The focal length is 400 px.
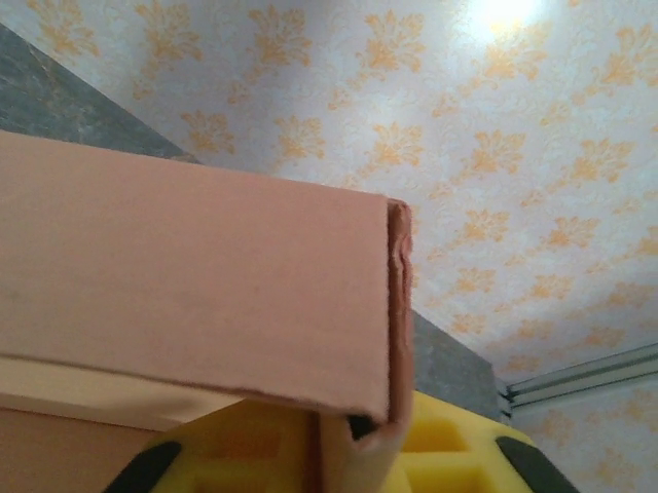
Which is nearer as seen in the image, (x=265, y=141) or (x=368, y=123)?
(x=368, y=123)

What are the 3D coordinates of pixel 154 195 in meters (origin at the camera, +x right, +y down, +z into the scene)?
(-0.028, -0.007, 0.062)

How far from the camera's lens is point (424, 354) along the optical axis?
20.90 inches

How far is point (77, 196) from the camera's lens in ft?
0.197

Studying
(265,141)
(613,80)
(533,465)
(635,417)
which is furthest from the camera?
(635,417)

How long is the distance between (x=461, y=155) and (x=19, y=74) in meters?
0.395

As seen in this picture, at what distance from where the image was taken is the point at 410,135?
14.92 inches

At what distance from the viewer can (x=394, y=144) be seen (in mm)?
388

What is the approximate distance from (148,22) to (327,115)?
0.552 ft

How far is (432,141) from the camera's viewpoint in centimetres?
38.1

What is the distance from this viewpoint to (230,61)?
34.9cm

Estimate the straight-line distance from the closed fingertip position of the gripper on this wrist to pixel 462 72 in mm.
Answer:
316

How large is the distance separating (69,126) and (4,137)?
13.27 inches

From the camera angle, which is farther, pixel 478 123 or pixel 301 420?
pixel 478 123

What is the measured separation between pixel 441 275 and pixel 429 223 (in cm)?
9.2

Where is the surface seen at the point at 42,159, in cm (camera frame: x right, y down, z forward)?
(-4.7, -1.3, 6.4)

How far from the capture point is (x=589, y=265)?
47.0 centimetres

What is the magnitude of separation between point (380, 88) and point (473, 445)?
1.095 feet

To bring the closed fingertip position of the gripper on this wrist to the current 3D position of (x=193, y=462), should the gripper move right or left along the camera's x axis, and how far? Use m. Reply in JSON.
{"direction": "left", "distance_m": 0.021}

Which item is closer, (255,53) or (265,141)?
(255,53)

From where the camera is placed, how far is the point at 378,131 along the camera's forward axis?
1.249 feet

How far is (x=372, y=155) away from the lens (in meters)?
0.400

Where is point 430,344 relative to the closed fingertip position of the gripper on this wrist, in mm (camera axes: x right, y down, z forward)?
(134, 105, 461)

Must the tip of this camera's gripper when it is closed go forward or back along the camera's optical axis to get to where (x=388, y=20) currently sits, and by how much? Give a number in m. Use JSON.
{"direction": "forward", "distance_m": 0.218}

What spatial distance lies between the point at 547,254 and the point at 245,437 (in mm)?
478

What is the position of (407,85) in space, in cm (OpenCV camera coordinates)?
(6.4, -13.6, 34.6)

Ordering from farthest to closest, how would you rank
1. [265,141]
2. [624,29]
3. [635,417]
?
[635,417], [265,141], [624,29]
